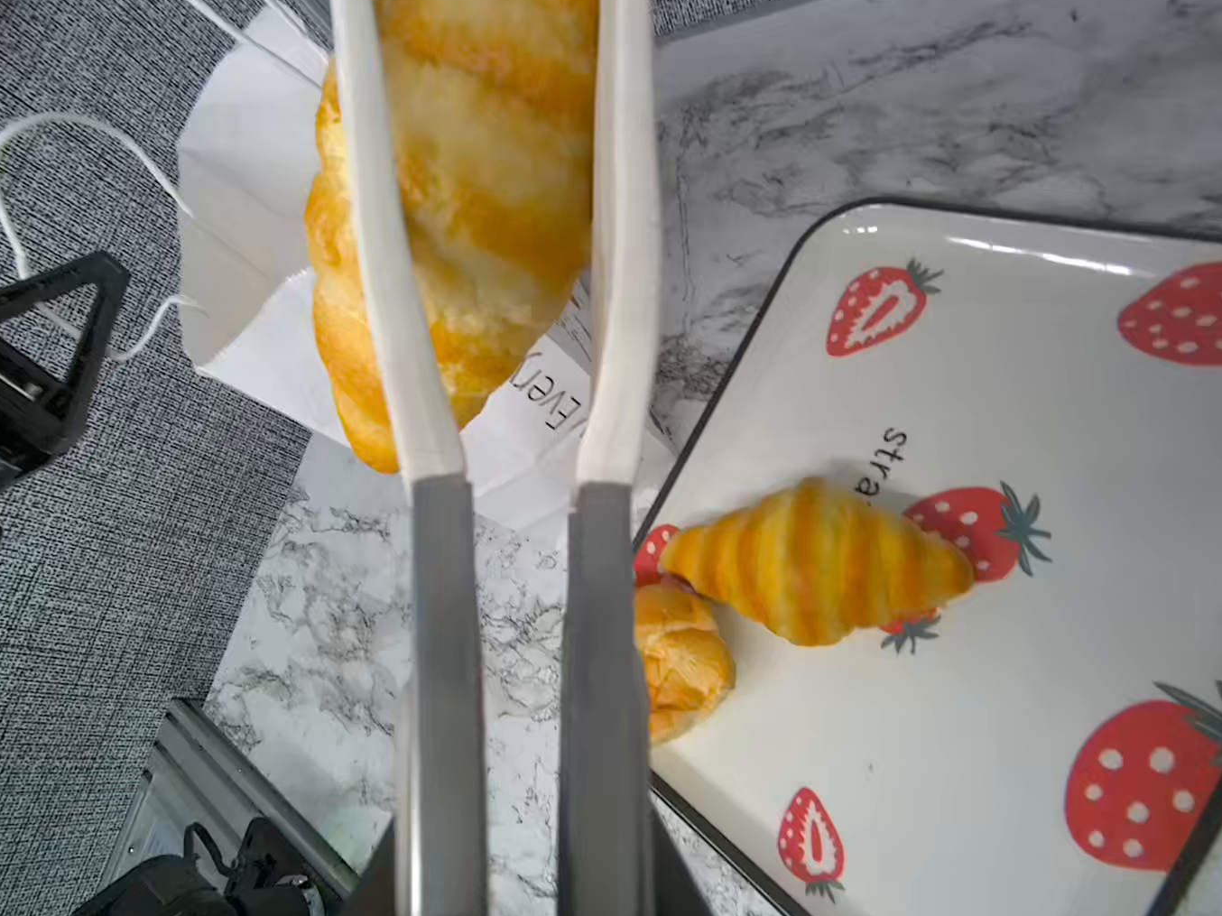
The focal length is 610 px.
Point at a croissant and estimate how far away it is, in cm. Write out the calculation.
Pixel: (821, 564)
Edge pixels: (780, 636), (855, 495)
Size in the image = sqrt((855 - 780)**2 + (636 - 495)**2) = 160 px
Actual size ~ 7.7 cm
Depth = focal length * actual size / size in the image = 610 * 7.7 / 160 = 29.4 cm
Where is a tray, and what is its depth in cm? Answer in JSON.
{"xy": [1050, 380], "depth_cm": 30.7}
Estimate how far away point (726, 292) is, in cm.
43.6
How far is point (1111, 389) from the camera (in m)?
0.29
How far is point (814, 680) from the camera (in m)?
0.33
